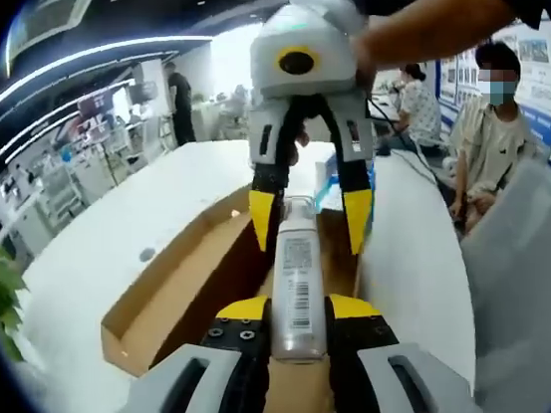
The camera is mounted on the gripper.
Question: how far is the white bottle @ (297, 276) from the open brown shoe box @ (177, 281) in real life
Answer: 24.1 cm.

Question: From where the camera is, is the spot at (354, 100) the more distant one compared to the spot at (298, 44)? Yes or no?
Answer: Yes.

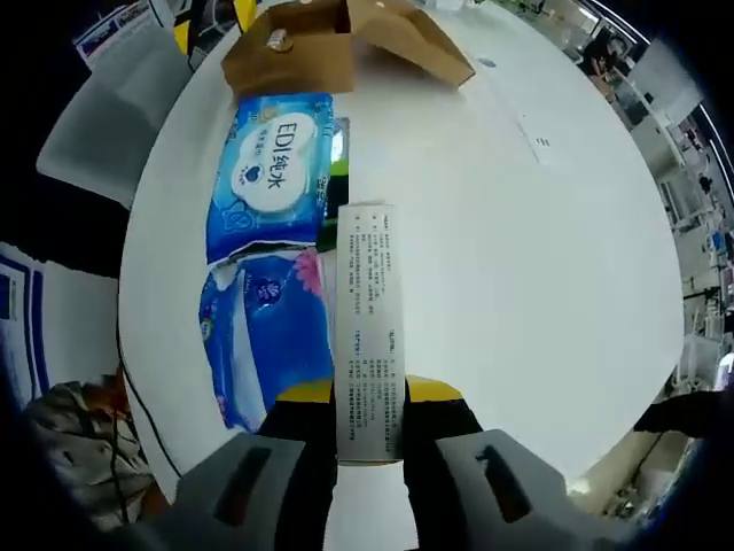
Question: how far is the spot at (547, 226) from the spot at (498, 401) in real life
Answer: 18.8 cm.

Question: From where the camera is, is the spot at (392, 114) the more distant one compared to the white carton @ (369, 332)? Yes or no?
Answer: Yes.

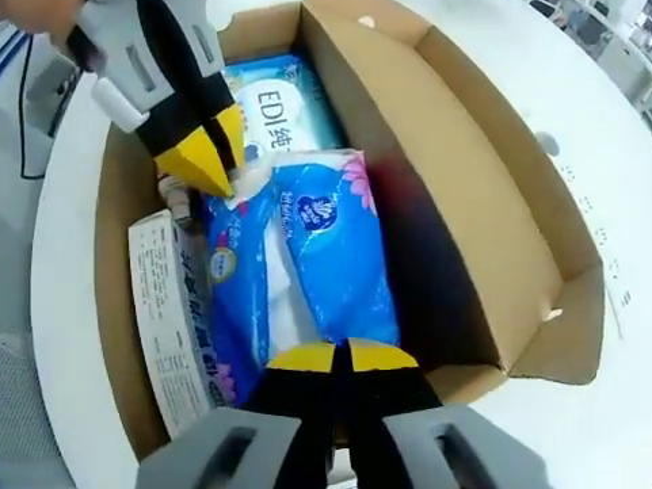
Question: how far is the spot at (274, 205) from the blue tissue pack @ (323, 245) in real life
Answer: 3.4 cm.

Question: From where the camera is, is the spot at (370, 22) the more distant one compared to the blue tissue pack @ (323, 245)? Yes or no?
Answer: Yes.

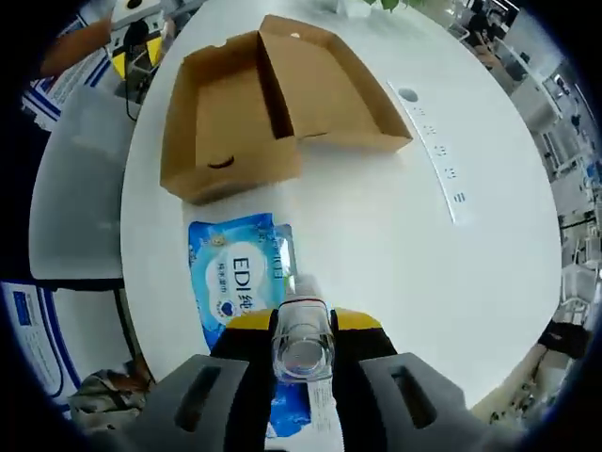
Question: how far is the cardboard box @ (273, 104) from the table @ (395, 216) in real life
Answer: 25.8 cm.

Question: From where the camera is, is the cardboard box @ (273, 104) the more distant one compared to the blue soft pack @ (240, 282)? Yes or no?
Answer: Yes.

